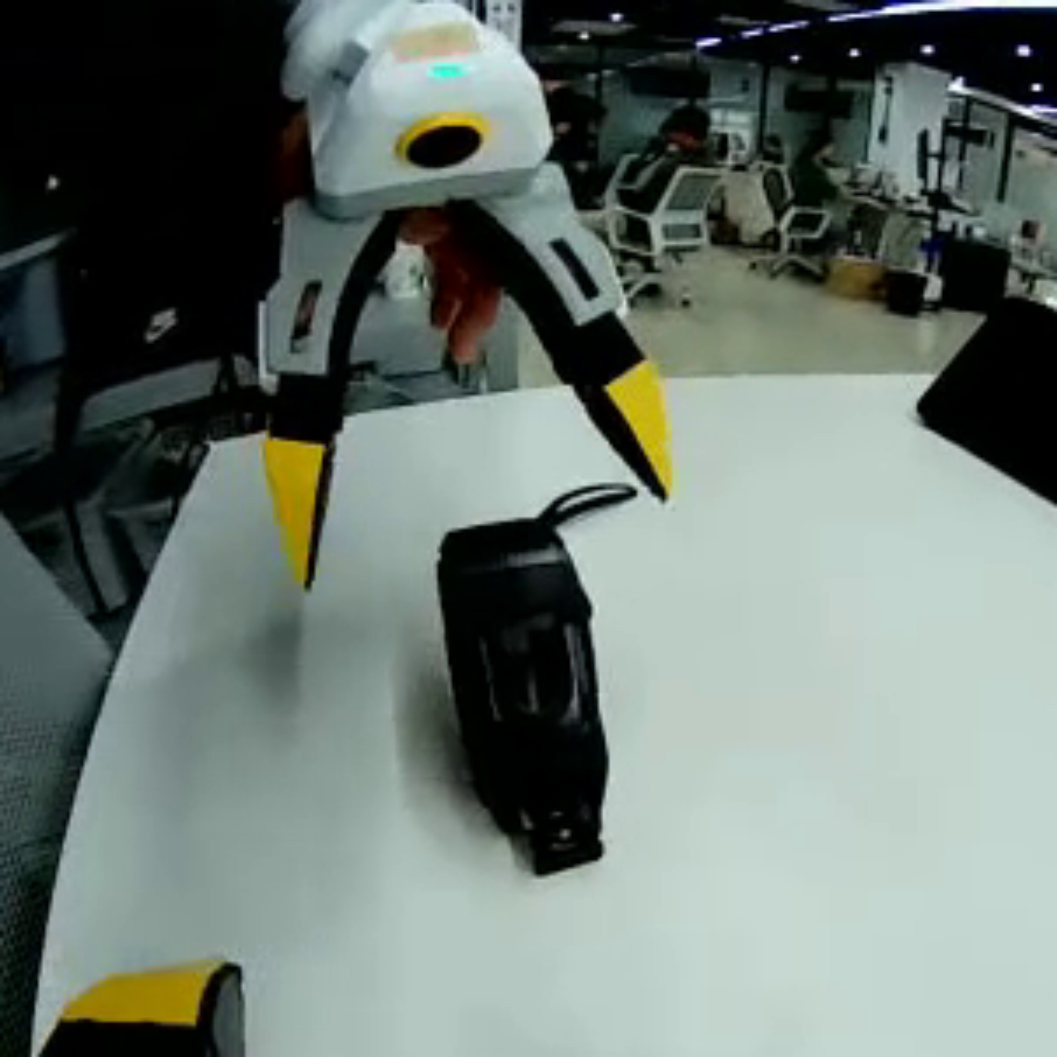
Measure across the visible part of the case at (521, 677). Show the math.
True size ≈ 10.5 cm
Endpoints: (507, 831), (537, 517)
Size in pixels = √((537 - 507)² + (831 - 517)²) = 315 px
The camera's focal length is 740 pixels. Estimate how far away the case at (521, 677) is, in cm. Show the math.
Depth = focal length · true size / size in pixels = 740 · 10.5 / 315 = 24.7 cm
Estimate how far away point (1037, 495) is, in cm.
47.8
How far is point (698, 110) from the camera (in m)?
4.580
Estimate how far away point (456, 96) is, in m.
0.165
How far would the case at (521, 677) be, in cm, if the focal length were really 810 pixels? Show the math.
Depth = focal length · true size / size in pixels = 810 · 10.5 / 315 = 27.0 cm
